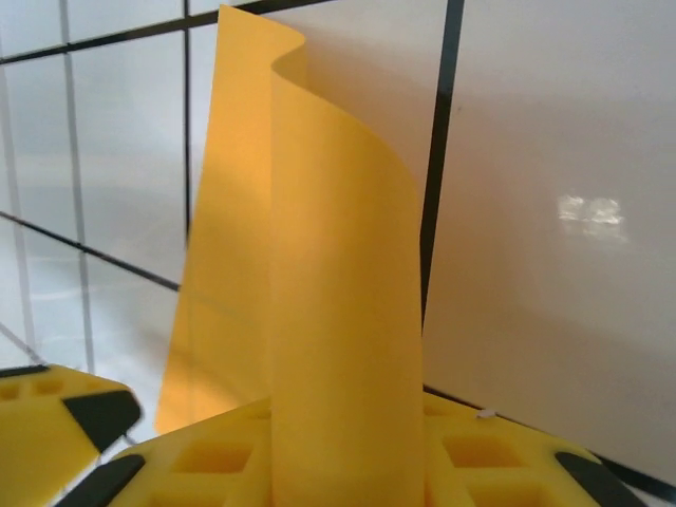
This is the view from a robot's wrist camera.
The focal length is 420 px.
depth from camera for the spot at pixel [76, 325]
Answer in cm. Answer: 24.8 cm
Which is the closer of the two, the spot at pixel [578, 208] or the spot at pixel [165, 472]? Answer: The spot at pixel [165, 472]
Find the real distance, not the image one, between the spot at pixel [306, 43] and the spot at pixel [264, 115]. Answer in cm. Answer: 2.4 cm
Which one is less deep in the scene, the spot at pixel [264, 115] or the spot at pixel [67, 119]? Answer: The spot at pixel [264, 115]
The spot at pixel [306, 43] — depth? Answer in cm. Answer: 11.5 cm
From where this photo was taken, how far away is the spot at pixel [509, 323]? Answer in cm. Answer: 9.3 cm
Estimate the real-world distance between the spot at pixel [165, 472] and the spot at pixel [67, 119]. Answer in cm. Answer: 21.8 cm
